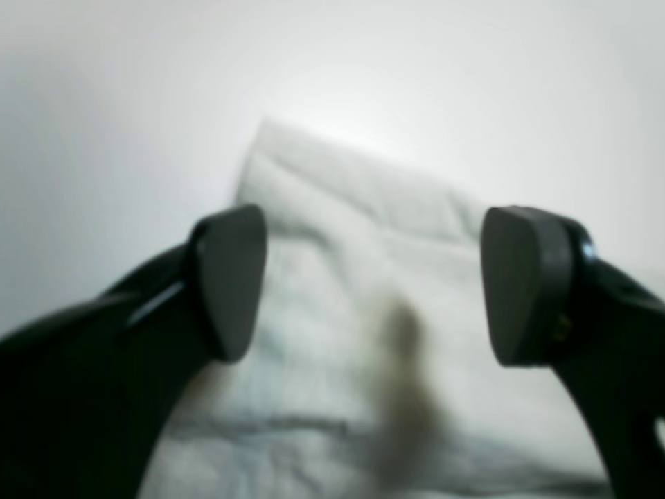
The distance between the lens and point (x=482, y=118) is 0.181 m.
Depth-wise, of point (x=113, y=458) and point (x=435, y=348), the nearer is point (x=113, y=458).
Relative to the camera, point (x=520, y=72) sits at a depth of 0.191 m.
